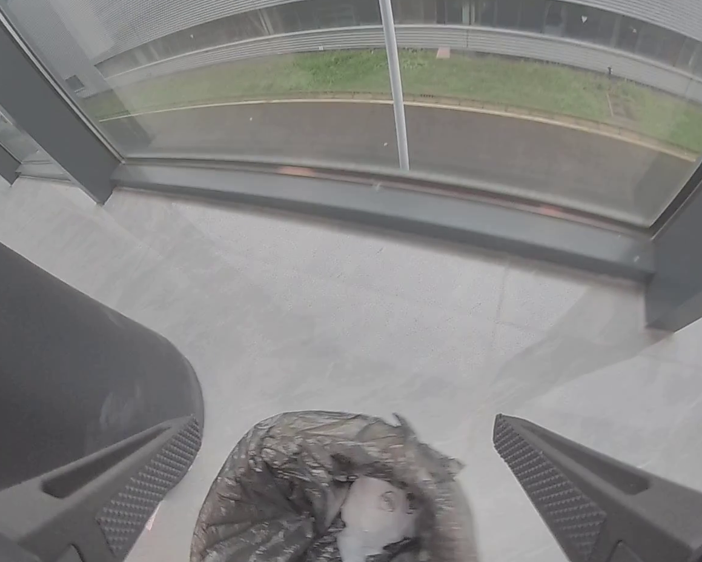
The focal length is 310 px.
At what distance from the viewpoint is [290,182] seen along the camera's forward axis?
24.78 inches

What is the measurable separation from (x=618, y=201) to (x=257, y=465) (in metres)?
0.611

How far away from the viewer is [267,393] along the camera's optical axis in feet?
1.637

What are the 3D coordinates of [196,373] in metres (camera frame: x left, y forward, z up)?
(0.285, 0.537, -0.175)

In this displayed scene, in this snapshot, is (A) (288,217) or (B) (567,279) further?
(A) (288,217)

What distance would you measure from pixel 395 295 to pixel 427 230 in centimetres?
12.7

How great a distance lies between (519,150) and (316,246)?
1.290 feet

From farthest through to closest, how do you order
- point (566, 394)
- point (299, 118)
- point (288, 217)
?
point (288, 217) → point (299, 118) → point (566, 394)

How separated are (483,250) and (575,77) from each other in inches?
12.10

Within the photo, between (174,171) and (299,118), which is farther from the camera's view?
(174,171)

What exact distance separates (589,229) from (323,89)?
1.624ft

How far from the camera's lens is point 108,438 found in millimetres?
290

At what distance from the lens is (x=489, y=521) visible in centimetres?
35.8

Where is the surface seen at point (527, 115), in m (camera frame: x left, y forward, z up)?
(-0.244, 0.367, 0.223)

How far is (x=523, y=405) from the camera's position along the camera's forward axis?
41.5 centimetres

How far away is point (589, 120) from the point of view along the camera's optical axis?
33.0cm

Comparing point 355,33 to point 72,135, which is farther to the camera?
point 72,135

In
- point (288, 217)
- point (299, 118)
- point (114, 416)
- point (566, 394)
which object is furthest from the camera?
point (288, 217)

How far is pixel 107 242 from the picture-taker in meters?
0.769

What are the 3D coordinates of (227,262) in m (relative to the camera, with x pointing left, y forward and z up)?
(0.260, 0.634, 0.038)

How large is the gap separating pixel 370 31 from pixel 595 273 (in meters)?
0.512

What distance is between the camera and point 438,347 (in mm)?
478

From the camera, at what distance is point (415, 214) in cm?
53.4
